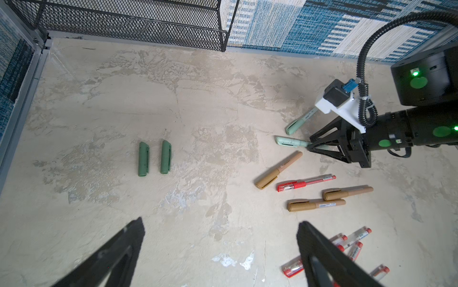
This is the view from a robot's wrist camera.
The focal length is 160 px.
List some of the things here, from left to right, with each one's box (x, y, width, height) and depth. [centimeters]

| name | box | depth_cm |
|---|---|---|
| dark green pen cap | [138, 142, 11, 35] | 29.0 |
| dark green pen cap | [160, 140, 11, 34] | 29.4 |
| brown marker | [255, 151, 48, 38] | 31.4 |
| red pen | [277, 175, 59, 17] | 32.7 |
| brown marker | [287, 199, 59, 13] | 30.7 |
| brown marker | [323, 187, 51, 14] | 33.2 |

